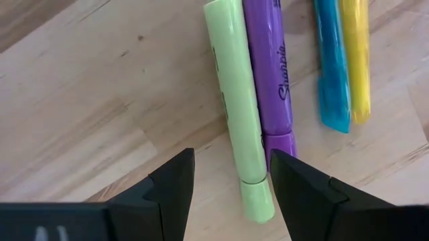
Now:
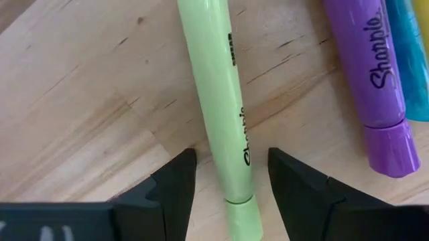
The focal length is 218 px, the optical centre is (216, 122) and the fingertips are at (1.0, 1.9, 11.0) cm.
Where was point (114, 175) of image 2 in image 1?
[109, 167]
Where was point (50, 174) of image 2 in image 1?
[47, 166]
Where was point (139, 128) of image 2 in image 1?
[132, 127]
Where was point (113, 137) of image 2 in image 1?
[109, 134]
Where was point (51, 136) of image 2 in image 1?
[51, 132]
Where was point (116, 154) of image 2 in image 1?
[110, 149]
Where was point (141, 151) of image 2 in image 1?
[133, 147]
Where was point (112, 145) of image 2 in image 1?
[107, 141]
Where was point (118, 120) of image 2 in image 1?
[115, 119]
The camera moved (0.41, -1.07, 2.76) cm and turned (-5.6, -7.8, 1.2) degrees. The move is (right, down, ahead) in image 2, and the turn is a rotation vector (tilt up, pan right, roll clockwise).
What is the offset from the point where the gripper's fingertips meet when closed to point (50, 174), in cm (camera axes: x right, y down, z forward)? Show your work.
Same point in image 1: (47, 166)
Lens distortion: small
With the camera's turn undone = (47, 166) rotated by (5.6, 7.8, -1.2) degrees = (93, 144)
Shift in x = 93 − 50 = 43 px
Pixels from centre = 93 − 216 = -123 px
Depth = (focal length × move right − pixels from centre × move ahead) / shift = (218 × 0.41 − (-123) × 2.76) / 43 = (89.38 − (-339.48)) / 43 = 428.86 / 43 = 10.0 cm
Right of the camera = (x − centre x) × depth / focal length = (50 − 216) × 10.0 / 218 = -7.6 cm
Down from the camera = (y − centre y) × depth / focal length = (174 − 122) × 10.0 / 218 = 2.4 cm
Offset = (right, down, depth) − fingertips = (-7.6, 2.4, 10.0) − (1.0, 1.9, 11.0) = (-8.6, 0.5, -1.0) cm
If I closed now, would that point be between the fingertips? no
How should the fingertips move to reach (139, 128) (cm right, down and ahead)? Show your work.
Same point in image 1: (132, 127)
Lens distortion: small
With the camera's turn undone = (132, 127) rotated by (5.6, 7.8, -1.2) degrees = (164, 107)
Shift in x = 164 − 139 = 25 px
Pixels from centre = 164 − 216 = -52 px
Depth = (focal length × move right − pixels from centre × move ahead) / shift = (218 × 0.41 − (-52) × 2.76) / 25 = (89.38 − (-143.52)) / 25 = 232.9 / 25 = 9.3 cm
Right of the camera = (x − centre x) × depth / focal length = (139 − 216) × 9.3 / 218 = -3.3 cm
Down from the camera = (y − centre y) × depth / focal length = (128 − 122) × 9.3 / 218 = 0.3 cm
Offset = (right, down, depth) − fingertips = (-3.3, 0.3, 9.3) − (1.0, 1.9, 11.0) = (-4.3, -1.6, -1.7) cm
If I closed now, would that point be between the fingertips? no
